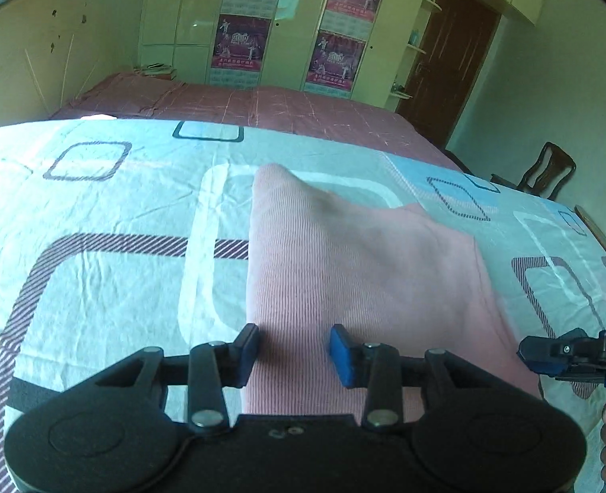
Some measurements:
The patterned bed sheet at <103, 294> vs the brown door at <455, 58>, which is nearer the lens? The patterned bed sheet, it seems.
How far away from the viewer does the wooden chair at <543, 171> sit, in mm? The wooden chair at <543, 171> sits about 1854 millimeters away.
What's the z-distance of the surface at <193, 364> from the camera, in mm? Depth: 84 millimeters.
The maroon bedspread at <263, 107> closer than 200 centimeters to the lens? yes
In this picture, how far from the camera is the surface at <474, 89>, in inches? That's 101.4 inches.
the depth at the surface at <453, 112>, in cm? Approximately 280.2 centimeters.
